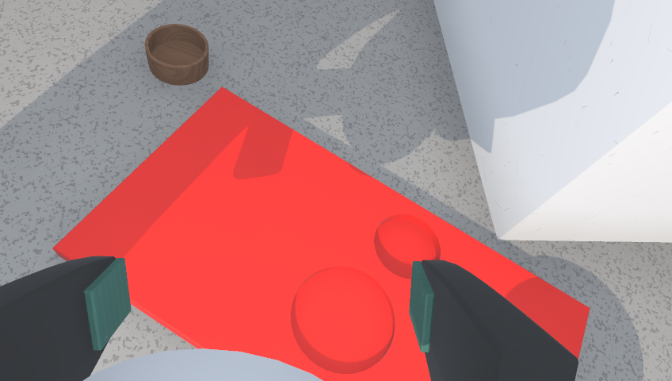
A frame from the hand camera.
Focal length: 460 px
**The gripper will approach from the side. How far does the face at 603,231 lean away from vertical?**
0 deg

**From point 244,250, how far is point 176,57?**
12.2 cm

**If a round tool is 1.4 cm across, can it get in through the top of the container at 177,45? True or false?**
true

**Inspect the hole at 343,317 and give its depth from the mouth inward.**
0.3 cm

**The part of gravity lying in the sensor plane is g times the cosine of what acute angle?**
58 deg

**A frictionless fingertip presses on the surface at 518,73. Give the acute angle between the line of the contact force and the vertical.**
90 deg

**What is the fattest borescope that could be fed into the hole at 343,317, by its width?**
4.6 cm

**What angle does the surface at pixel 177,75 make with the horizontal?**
89 deg

